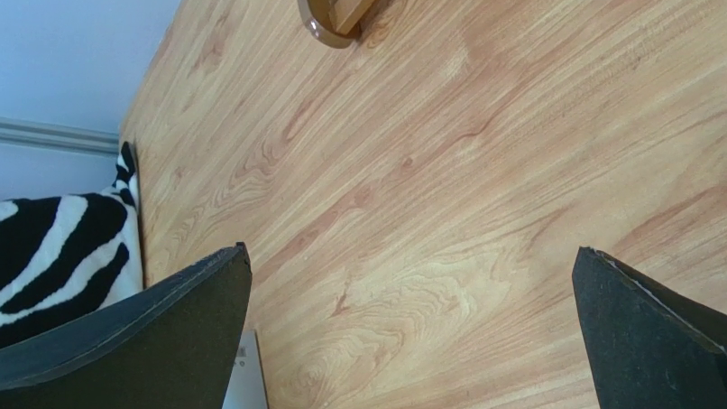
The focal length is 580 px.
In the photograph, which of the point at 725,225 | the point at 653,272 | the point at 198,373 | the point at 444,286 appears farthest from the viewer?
the point at 444,286

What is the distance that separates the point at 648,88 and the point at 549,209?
0.067m

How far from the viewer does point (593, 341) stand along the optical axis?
0.129 m

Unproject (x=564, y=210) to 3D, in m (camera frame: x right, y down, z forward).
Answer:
(0.089, 0.003, 0.251)

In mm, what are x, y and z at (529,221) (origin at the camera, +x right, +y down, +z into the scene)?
(78, 8, 267)

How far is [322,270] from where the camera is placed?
1.380 ft

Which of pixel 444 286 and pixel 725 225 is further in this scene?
pixel 444 286

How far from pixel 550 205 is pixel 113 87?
844 mm

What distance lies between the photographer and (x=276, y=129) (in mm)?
502

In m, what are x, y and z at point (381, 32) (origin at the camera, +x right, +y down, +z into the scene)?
(0.013, -0.114, 0.382)

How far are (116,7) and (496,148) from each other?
26.57 inches

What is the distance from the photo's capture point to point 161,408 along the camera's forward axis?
10.2 centimetres

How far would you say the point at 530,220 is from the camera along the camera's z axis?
26.7cm

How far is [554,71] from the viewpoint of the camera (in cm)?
26.2

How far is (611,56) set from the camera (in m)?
0.237

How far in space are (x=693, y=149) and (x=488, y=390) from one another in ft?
0.482

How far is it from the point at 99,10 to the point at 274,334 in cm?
55.4

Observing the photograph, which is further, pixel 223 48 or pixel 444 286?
pixel 223 48

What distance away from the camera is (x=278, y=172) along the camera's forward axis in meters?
0.495

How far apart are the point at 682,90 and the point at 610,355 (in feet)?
0.451

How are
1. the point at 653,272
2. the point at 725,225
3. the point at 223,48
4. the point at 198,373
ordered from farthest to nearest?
the point at 223,48, the point at 653,272, the point at 725,225, the point at 198,373

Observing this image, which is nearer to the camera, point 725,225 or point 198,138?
point 725,225

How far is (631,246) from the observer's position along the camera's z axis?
0.732 feet
